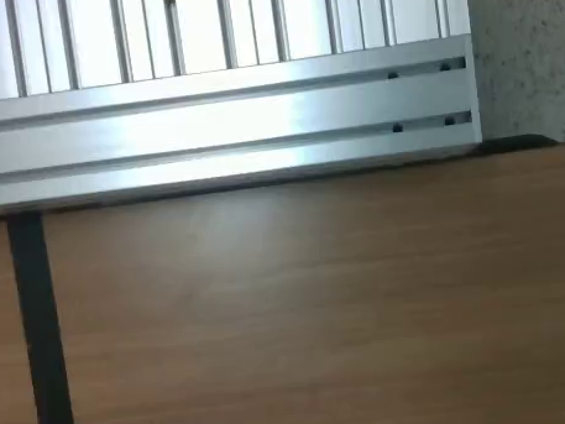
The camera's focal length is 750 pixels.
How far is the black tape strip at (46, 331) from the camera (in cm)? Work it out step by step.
Actual span: about 2.3 cm
Opposite edges: (25, 335), (59, 330)
Span in the image = sqrt((59 - 25)^2 + (335 - 330)^2) = 34 px
Depth = focal length * actual span / span in the image = 750 * 2.3 / 34 = 50.7 cm
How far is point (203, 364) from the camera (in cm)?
50.1
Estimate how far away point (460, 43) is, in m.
0.45
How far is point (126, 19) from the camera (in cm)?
47.4
